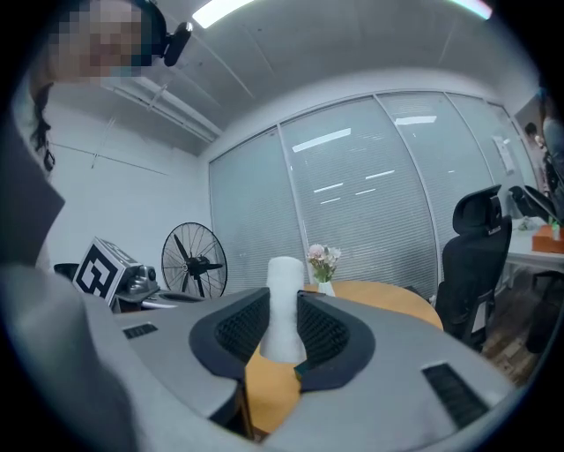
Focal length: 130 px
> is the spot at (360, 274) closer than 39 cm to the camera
No
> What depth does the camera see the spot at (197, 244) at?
Depth: 110.8 cm.
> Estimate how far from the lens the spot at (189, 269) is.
The spot at (189, 269) sits about 104.9 cm away.
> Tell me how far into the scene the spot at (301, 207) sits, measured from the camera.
About 118.2 cm.
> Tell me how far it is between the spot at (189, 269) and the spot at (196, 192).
Somewhere around 113.7 cm.
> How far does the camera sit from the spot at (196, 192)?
It's about 167.4 cm away.
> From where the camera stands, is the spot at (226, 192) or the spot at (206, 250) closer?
The spot at (206, 250) is nearer the lens.
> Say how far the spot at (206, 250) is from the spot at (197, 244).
approx 11.2 cm
